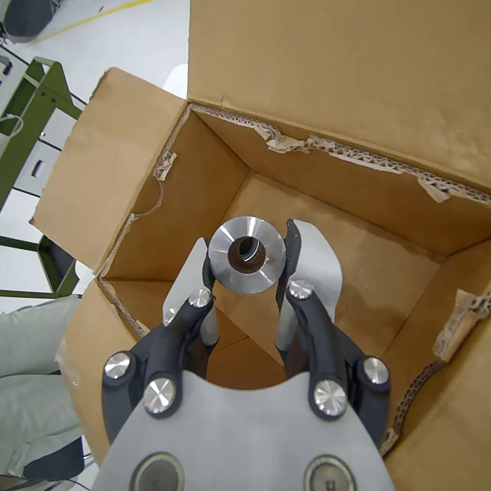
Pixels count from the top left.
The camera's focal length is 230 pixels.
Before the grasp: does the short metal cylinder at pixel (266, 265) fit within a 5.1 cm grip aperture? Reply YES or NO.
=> YES
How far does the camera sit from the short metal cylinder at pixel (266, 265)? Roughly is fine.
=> 4 in
